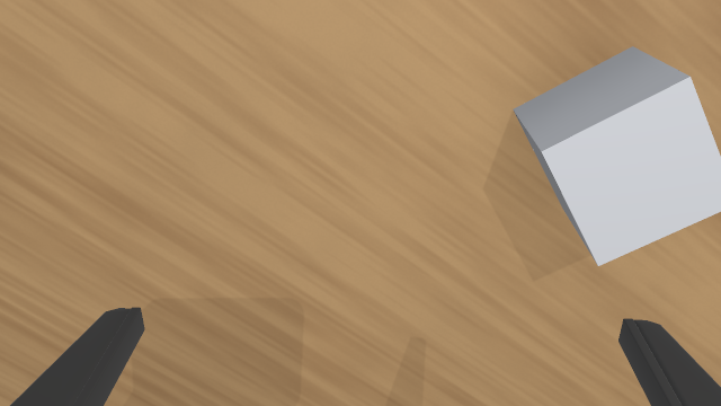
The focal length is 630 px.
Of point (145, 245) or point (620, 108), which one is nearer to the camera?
point (620, 108)

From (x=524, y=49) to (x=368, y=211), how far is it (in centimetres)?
8.0

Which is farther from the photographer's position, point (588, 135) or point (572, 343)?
point (572, 343)

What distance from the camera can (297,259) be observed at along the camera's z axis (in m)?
0.248

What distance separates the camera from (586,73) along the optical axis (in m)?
0.211

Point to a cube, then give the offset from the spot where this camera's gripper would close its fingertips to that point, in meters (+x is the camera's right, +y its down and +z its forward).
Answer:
[625,152], offset (0.073, -0.035, 0.073)

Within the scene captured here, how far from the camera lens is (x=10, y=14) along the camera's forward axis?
21.2 centimetres

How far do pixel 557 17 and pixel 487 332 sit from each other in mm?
126

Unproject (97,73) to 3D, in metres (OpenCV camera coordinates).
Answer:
(-0.092, -0.045, 0.219)

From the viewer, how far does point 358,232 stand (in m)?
0.242

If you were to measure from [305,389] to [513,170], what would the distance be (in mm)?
130

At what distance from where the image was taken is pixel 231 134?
0.227m

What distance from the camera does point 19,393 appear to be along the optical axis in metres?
0.281

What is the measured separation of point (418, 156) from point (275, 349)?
104 mm

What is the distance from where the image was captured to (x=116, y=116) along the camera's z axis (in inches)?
8.89

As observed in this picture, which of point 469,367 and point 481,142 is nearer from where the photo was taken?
point 481,142

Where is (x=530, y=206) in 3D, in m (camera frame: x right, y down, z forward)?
(0.063, 0.001, 0.235)

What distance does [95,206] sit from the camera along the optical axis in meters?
0.241
